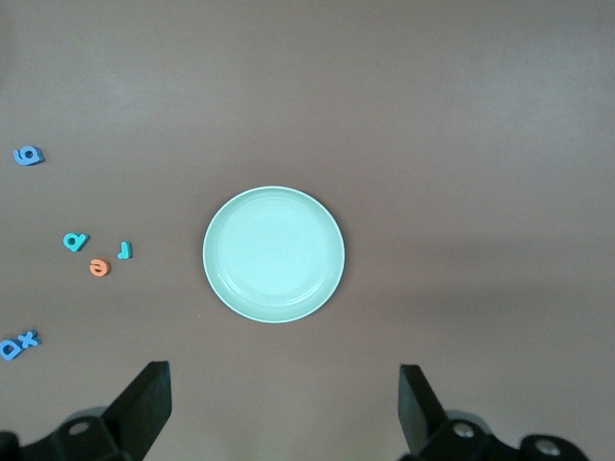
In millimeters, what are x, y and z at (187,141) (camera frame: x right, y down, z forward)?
(-167, -125, 543)

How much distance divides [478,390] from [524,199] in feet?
1.016

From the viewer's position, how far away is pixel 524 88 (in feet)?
1.719

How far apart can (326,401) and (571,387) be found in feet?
1.294

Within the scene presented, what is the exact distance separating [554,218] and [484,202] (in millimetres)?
107

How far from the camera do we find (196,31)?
0.515 metres

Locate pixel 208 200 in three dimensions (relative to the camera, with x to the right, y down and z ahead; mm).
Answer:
(-142, -43, 560)

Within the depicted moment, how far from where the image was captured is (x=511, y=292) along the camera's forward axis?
1.906 ft

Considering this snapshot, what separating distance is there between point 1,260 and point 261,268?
38.9 cm

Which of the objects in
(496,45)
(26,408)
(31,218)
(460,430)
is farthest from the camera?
(26,408)

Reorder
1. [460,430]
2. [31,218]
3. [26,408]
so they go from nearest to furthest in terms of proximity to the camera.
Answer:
[460,430]
[31,218]
[26,408]

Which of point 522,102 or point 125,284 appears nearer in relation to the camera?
point 522,102

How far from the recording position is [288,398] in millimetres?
621

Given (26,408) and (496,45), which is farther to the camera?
(26,408)

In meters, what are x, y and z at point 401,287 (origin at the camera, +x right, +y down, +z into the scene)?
(0.141, 0.086, 0.582)

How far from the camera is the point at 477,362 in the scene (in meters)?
0.604

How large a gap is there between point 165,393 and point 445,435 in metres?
0.101

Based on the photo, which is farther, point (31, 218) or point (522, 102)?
point (31, 218)

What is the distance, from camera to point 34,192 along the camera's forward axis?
0.560 m

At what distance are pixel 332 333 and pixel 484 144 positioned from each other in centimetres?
35.6

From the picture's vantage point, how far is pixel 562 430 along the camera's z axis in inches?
24.63

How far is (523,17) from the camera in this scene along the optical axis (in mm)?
507

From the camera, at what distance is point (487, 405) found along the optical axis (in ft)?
2.030
